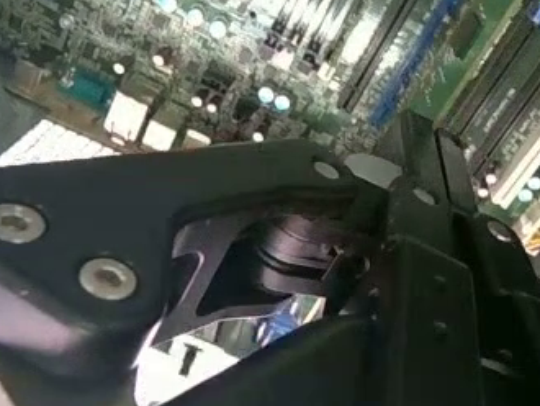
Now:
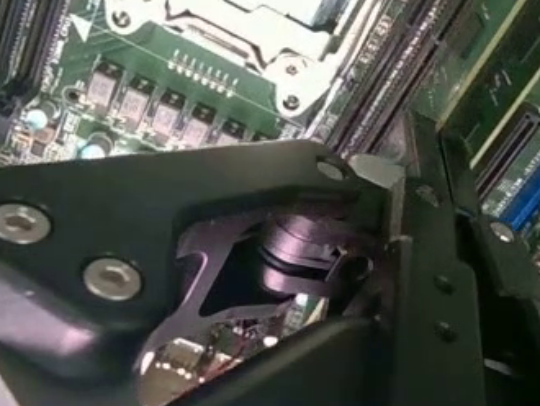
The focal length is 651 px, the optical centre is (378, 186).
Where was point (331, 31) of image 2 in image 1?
out of view
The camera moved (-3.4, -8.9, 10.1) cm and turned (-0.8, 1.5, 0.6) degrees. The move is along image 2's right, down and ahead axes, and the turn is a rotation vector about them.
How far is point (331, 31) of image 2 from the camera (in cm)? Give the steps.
In image 1: out of view, so can't triangulate
Depth by eye ≈ 19.1 cm
